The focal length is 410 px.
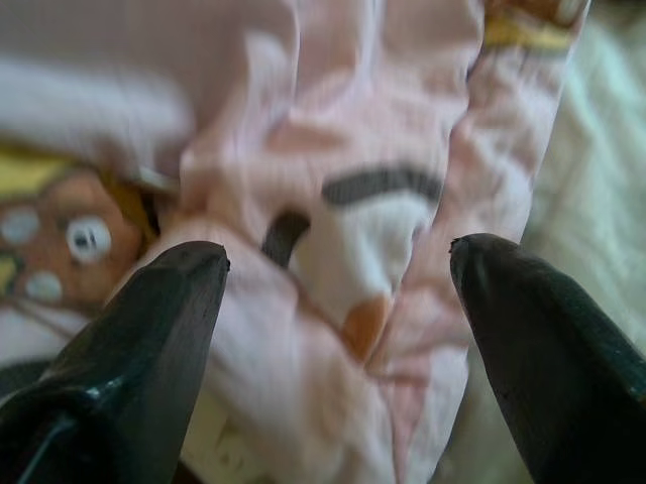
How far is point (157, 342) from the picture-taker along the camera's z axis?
61 millimetres

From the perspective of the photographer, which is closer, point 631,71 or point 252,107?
point 252,107

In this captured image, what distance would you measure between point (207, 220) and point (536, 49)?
0.163 m

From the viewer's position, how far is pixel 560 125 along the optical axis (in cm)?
18.6

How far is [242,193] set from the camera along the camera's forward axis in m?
0.124

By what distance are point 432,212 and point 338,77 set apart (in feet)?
0.200

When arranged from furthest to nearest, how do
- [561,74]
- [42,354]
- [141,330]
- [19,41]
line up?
[561,74] > [42,354] > [19,41] > [141,330]

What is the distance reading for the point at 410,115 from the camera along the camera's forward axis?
0.502 ft

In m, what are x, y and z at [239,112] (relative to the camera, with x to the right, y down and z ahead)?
(-0.026, -0.042, 0.134)

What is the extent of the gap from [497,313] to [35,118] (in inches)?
4.88

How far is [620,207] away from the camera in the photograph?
181mm

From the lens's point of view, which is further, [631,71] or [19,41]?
[631,71]

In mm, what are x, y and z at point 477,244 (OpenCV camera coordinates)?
(38, 1, 95)

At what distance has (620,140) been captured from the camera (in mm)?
192

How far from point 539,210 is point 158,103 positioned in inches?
6.12

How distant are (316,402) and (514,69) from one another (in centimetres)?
16.0

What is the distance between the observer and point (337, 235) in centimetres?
12.7

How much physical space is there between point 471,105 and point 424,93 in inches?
0.89

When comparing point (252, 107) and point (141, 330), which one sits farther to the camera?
point (252, 107)

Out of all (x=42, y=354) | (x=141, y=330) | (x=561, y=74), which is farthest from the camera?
(x=561, y=74)

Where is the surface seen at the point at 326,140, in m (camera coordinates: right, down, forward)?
(0.003, -0.033, 0.135)

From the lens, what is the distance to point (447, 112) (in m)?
0.162

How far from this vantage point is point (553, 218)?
17.3 centimetres
